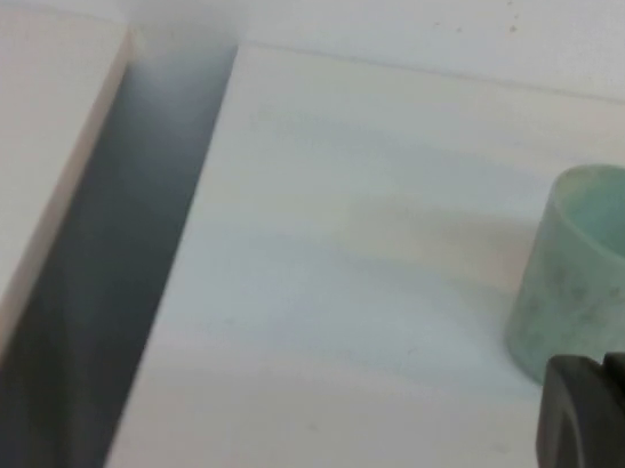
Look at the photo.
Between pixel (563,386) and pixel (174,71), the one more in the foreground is pixel (563,386).
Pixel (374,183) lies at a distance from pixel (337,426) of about 18.4 centimeters.
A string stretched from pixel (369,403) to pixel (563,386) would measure 22.0 centimeters.
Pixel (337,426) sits 30.2 centimeters from the camera.
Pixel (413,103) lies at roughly 53.0 centimeters from the camera.
